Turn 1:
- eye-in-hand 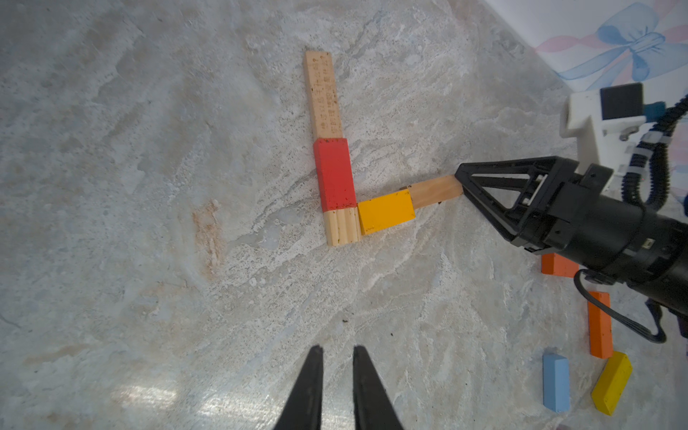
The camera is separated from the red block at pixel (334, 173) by 0.213 m.
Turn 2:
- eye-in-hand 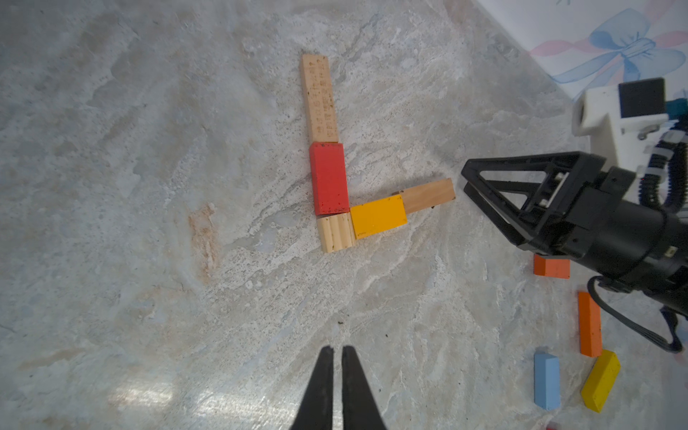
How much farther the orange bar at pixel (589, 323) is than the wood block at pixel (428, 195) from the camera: 0.110 m.
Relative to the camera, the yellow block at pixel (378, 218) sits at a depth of 0.232 m.
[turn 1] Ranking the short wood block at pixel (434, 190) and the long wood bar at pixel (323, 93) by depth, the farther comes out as the short wood block.
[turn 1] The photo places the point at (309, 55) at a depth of 0.215 m.
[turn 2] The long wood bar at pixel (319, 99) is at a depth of 0.216 m.
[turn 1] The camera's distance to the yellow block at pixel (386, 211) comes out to 0.231 m.
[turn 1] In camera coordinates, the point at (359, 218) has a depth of 0.222 m.
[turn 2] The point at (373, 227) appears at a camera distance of 0.229 m.
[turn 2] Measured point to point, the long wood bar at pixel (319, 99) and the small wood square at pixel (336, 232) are 0.113 m apart.
